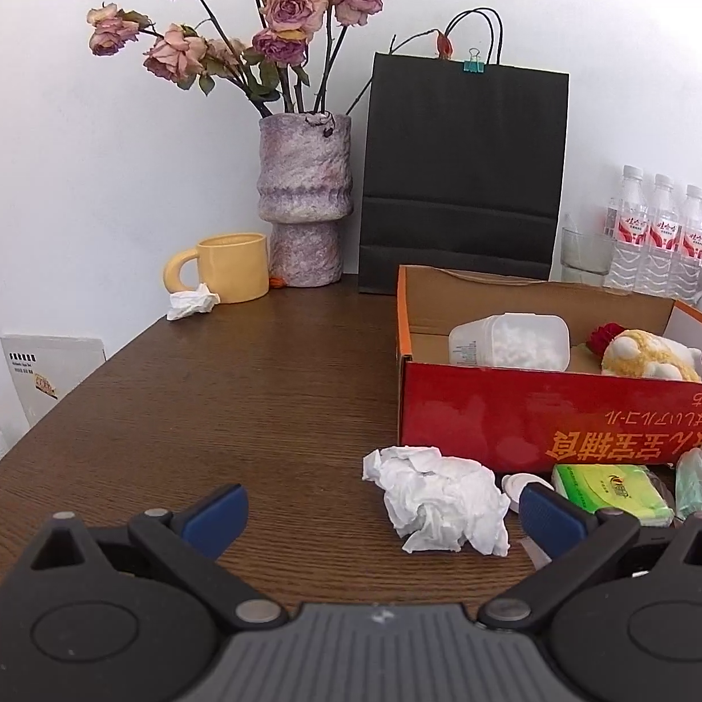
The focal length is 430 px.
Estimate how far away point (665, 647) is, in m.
0.042
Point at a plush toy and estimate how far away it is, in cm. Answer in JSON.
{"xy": [635, 352], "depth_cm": 30.3}
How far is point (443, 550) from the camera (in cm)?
20.3
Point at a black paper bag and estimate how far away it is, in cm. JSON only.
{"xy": [464, 165], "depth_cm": 48.0}
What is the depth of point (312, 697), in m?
0.041
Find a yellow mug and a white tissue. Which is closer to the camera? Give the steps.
Yellow mug: at (232, 265), depth ≈ 49.5 cm
White tissue: at (444, 502), depth ≈ 19.5 cm
Depths: 19.5 < 49.5
Answer: white tissue
